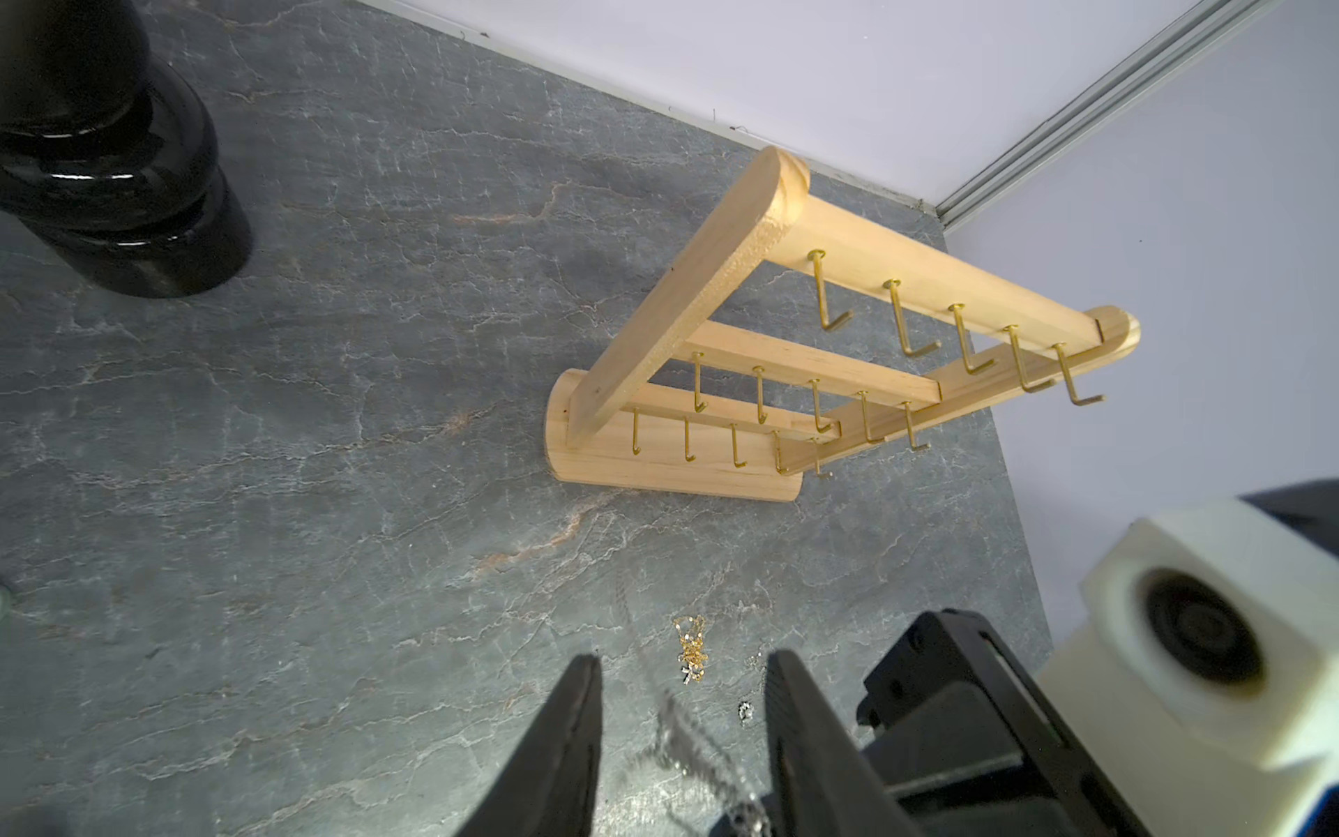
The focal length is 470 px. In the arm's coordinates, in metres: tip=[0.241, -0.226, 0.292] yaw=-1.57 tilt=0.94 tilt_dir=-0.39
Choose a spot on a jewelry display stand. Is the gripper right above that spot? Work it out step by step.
Jewelry display stand: at (724, 289)
Spot straight below the gripper: (492, 629)
Offset right in the image ≈ 0.041 m
Offset up in the image ≈ 0.124 m
Image right, in the arm's axes = (cos(yaw), sin(yaw)) = (cos(-1.57), sin(-1.57)) = (0.001, -1.000)
Image up, in the arm's axes = (-sin(yaw), cos(yaw)) = (1.000, 0.001)
Move = offset right × image right + offset up × image up = 0.041 × (0.001, -1.000) + 0.124 × (1.000, 0.001) = (0.124, -0.041) m
New position = tip + move = (0.241, -0.226) + (0.124, -0.041) = (0.365, -0.267) m
Distance to move = √(0.124² + (-0.041)²) = 0.131 m
Lined up (within 0.02 m)? 0.131 ≥ 0.02, so no
